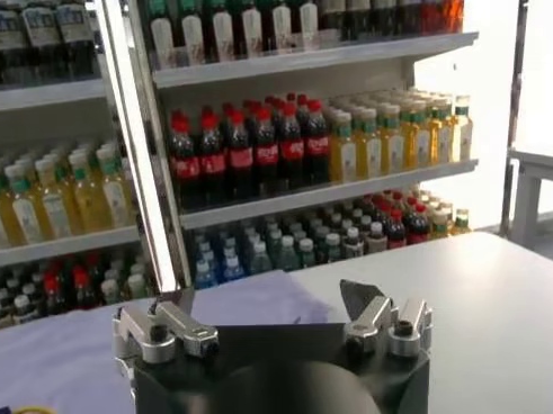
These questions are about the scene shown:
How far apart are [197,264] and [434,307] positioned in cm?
75.8

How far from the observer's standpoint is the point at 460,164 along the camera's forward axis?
1.10m

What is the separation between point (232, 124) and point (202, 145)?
0.10 m

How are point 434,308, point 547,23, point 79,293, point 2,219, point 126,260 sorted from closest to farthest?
point 434,308 → point 2,219 → point 79,293 → point 126,260 → point 547,23

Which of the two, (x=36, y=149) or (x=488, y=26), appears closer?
(x=36, y=149)

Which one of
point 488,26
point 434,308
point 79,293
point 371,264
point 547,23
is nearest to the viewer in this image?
point 434,308

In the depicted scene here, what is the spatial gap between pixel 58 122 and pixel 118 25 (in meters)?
0.57

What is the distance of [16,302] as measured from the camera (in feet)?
3.04

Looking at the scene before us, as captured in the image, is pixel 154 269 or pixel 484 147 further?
pixel 484 147

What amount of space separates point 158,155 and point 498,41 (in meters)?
1.51

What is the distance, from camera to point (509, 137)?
1.02 m

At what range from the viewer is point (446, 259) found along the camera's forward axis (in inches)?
18.51

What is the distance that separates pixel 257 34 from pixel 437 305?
78.7 cm

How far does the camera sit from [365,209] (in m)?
1.24

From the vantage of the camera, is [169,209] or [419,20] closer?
[169,209]

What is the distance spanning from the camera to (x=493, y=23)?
156.0cm

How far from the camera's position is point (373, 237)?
1.11m

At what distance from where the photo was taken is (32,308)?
934 millimetres

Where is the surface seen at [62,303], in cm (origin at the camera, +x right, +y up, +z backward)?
(-55.9, -25.1, -94.1)

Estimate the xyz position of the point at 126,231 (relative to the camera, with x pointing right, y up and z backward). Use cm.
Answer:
(-37.5, -6.1, -91.5)

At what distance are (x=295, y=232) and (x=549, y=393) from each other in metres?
0.89

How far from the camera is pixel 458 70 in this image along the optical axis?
1187mm

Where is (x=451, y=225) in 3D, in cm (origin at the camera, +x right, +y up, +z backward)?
(53.7, -5.8, -117.2)
